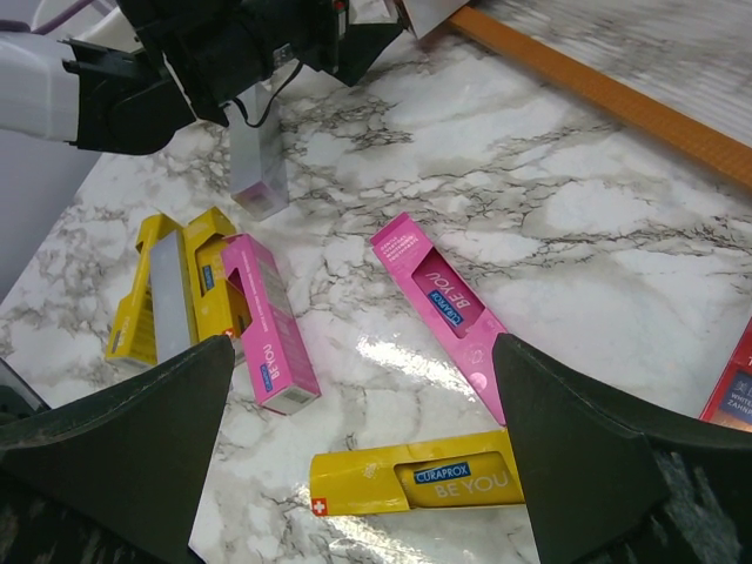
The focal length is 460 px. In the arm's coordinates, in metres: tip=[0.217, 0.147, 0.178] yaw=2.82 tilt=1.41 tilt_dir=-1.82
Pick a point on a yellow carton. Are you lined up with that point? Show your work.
Yellow carton: at (468, 470)
Going straight down, the gripper lands at: (475, 426)
Gap right in the picture ≈ -0.008 m
Gap up in the picture ≈ -0.021 m
Picture right, in the arm's axes = (cos(yaw), sin(yaw)) = (cos(2.82), sin(2.82)) = (-0.949, 0.316)
Picture up, in the arm's axes = (-sin(yaw), cos(yaw)) = (-0.316, -0.949)
Move = gap right × picture right + gap up × picture up = -0.008 × (-0.949, 0.316) + (-0.021) × (-0.316, -0.949) = (0.014, 0.017) m
Target = tip + move = (0.217, 0.147) + (0.014, 0.017) = (0.231, 0.164) m
Distance to move = √(0.014² + 0.017²) = 0.022 m
Lined up (within 0.02 m)? 0.022 ≥ 0.02, so no
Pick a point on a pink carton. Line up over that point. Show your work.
Pink carton: at (455, 314)
Going straight down, the gripper lands at: (475, 426)
Gap right in the picture ≈ -0.006 m
Gap up in the picture ≈ 0.072 m
Picture right, in the arm's axes = (cos(yaw), sin(yaw)) = (cos(2.82), sin(2.82)) = (-0.949, 0.316)
Picture up, in the arm's axes = (-sin(yaw), cos(yaw)) = (-0.316, -0.949)
Move = gap right × picture right + gap up × picture up = -0.006 × (-0.949, 0.316) + 0.072 × (-0.316, -0.949) = (-0.017, -0.070) m
Target = tip + move = (0.217, 0.147) + (-0.017, -0.070) = (0.200, 0.077) m
Distance to move = √((-0.017)² + (-0.070)²) = 0.072 m
Lined up before the move (within 0.02 m)? 0.072 ≥ 0.02, so no
